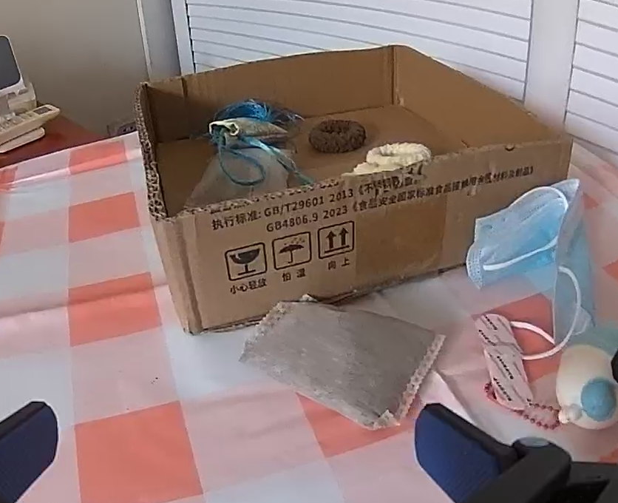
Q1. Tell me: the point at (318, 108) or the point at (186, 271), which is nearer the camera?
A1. The point at (186, 271).

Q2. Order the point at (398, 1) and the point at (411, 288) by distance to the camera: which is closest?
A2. The point at (411, 288).

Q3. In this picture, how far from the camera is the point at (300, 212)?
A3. 26.9 centimetres.

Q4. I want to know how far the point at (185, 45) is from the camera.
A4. 105.1 centimetres.

